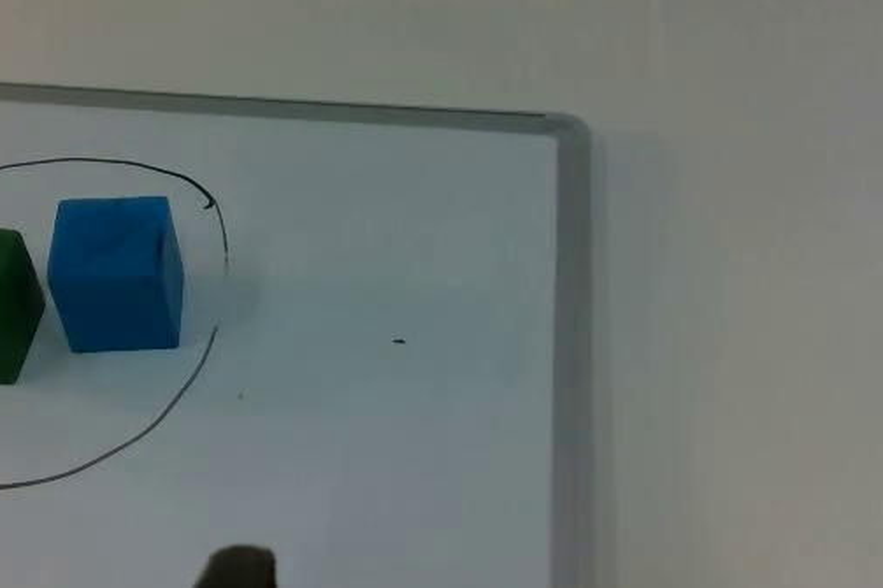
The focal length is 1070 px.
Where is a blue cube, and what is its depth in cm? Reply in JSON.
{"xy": [116, 272], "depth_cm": 44.2}
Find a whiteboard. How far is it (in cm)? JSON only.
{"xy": [366, 427], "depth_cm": 45.0}
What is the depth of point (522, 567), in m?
0.405
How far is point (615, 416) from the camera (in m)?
0.452
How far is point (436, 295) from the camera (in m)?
0.498
